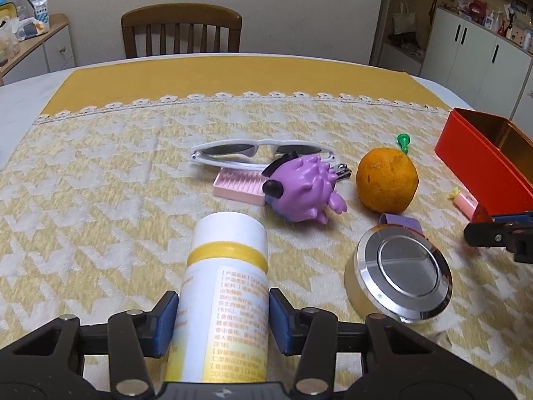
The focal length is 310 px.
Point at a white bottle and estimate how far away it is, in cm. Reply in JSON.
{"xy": [220, 339], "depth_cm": 11.2}
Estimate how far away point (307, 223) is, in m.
0.226
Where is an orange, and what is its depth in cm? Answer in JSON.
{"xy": [386, 176], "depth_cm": 20.3}
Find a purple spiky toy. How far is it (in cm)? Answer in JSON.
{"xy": [299, 188], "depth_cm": 19.4}
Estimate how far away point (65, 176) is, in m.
0.258
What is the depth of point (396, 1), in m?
2.028
